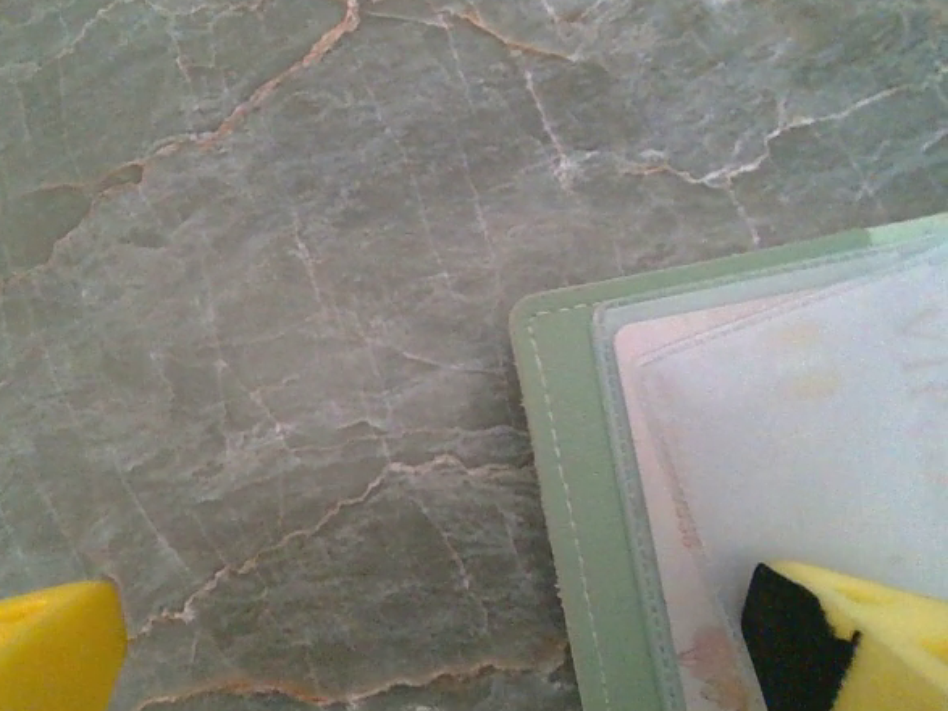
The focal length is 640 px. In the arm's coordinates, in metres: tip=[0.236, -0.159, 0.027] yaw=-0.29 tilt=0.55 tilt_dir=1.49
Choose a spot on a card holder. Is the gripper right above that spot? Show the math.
Card holder: pixel (585, 504)
Going straight down, the gripper lands at: (446, 567)
Gap right in the picture ≈ 0.023 m
Gap up in the picture ≈ 0.012 m
Picture right, in the arm's axes = (cos(yaw), sin(yaw)) = (cos(-0.29), sin(-0.29)) = (0.958, -0.286)
Picture up, in the arm's axes = (-sin(yaw), cos(yaw)) = (0.286, 0.958)
Move = gap right · picture right + gap up · picture up = 0.023 · (0.958, -0.286) + 0.012 · (0.286, 0.958) = (0.025, 0.005) m
Target = tip + move = (0.236, -0.159) + (0.025, 0.005) = (0.261, -0.154) m
Distance to move = √(0.025² + 0.005²) = 0.025 m
Lined up (within 0.02 m)? 0.025 ≥ 0.02, so no
